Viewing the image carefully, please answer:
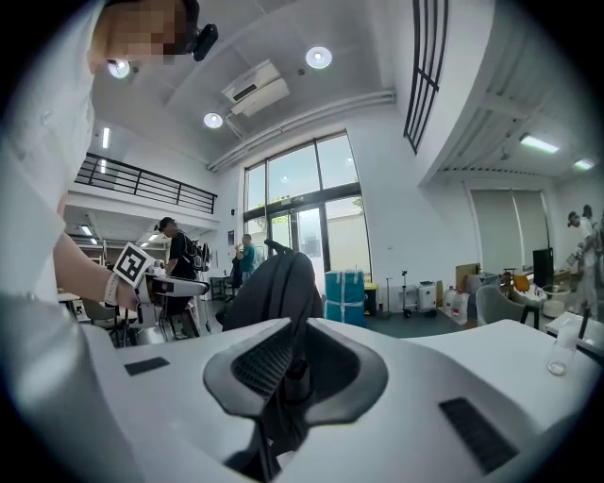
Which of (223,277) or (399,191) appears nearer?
(399,191)

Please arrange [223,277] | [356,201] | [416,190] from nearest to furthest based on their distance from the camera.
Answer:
[416,190], [356,201], [223,277]

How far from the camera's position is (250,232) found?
4137 millimetres

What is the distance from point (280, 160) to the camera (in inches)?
149.77

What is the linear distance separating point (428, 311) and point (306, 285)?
9.206ft

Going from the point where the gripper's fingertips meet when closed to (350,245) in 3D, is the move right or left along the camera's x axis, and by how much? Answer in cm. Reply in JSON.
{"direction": "right", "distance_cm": 105.7}

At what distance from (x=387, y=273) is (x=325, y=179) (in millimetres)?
2515

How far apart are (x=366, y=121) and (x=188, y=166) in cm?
498.9

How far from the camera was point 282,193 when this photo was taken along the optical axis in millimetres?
3725

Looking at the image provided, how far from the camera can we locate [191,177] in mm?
3358

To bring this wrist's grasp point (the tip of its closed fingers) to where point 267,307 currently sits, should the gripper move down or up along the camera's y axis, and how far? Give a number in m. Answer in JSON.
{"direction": "down", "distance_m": 0.069}

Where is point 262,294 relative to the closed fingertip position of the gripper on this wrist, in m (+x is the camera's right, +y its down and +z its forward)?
(-0.072, 0.050, 0.165)

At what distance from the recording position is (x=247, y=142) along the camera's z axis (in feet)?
11.038

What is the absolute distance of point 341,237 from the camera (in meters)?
3.110

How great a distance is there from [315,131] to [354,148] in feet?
3.681

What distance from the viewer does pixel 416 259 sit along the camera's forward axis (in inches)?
87.14

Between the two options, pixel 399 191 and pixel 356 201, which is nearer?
pixel 399 191

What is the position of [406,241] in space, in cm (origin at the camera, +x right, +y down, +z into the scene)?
(194.6, -4.7, 232.4)

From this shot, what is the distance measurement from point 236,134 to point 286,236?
3.390m

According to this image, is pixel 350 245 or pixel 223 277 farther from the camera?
pixel 223 277

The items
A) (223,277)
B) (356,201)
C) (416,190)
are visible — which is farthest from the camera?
(223,277)

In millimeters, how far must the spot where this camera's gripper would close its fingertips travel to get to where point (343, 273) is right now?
1883

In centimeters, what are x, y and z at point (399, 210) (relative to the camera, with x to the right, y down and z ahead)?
(187.2, -63.0, 239.6)

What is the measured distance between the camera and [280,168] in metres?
3.795

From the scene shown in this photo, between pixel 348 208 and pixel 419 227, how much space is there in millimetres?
1509

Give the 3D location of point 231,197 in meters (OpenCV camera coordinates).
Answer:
(-2.164, -1.410, 3.998)

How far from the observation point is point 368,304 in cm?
229.3
